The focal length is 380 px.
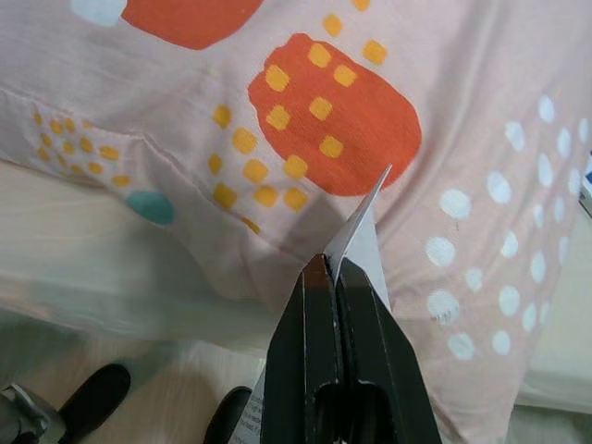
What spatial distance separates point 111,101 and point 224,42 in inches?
2.53

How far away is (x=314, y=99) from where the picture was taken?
0.158m

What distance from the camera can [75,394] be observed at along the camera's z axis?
2.032 feet

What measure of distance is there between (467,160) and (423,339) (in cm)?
8.6

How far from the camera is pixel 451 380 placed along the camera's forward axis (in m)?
0.184

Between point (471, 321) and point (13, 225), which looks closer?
point (471, 321)

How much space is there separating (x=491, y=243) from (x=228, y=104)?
5.33 inches

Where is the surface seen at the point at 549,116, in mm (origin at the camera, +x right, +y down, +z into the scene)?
(128, -50, 185)

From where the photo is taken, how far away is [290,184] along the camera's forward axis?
0.525 ft

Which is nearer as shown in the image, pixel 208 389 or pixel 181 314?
pixel 181 314

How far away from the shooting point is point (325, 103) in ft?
0.518

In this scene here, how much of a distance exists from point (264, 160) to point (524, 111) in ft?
0.418

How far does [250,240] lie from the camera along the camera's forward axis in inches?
6.68

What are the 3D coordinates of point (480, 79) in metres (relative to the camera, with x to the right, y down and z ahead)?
(0.086, -0.063, 0.171)

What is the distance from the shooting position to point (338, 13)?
0.163 meters

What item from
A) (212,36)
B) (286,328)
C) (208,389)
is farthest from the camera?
(208,389)

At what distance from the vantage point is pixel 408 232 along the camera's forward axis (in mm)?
162
